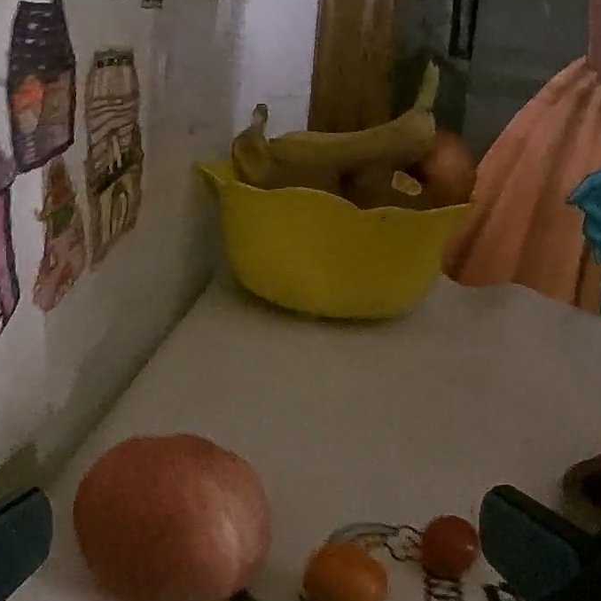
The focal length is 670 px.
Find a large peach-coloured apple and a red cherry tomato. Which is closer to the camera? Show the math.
Large peach-coloured apple: at (171, 548), depth ~ 19.5 cm
Red cherry tomato: at (449, 542), depth ~ 23.9 cm
Compare the depths: 19.5 < 23.9
Answer: large peach-coloured apple
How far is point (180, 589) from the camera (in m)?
0.20
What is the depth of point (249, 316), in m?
0.48
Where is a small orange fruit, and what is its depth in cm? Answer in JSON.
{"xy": [344, 583], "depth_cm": 21.1}
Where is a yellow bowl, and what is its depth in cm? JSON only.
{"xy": [334, 247], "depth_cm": 43.5}
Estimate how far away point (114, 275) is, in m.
0.33
